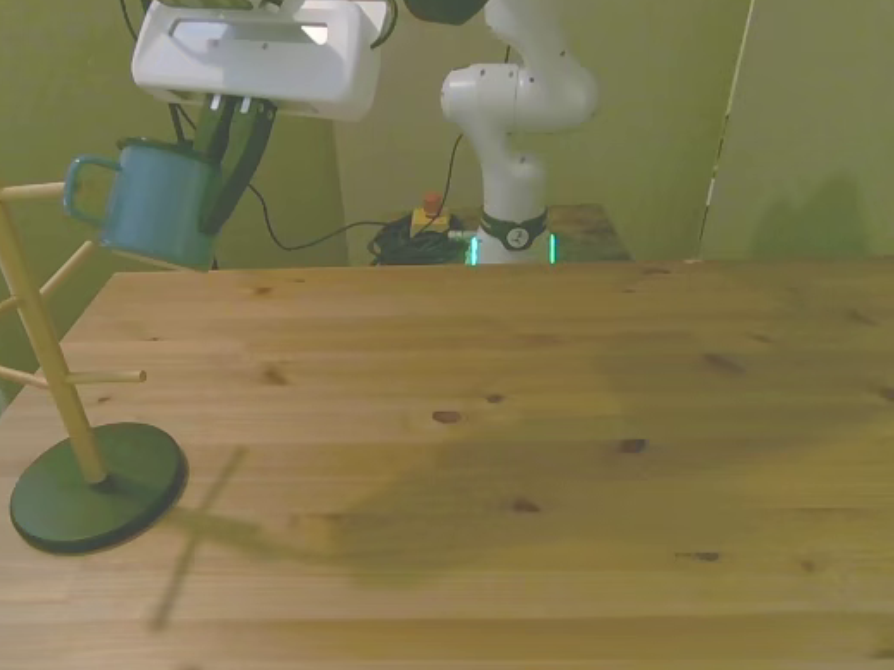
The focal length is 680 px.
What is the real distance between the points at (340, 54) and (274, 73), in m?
0.050
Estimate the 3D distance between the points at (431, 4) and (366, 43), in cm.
12.0
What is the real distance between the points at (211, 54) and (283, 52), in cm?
6.2
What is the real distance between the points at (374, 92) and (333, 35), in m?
0.045
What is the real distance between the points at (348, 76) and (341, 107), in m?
0.024
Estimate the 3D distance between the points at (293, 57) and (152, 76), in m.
0.124
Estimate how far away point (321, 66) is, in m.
0.453
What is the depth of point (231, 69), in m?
0.480
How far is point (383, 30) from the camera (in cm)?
45.8
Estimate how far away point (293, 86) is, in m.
0.459
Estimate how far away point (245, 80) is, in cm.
47.4
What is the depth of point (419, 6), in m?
0.547
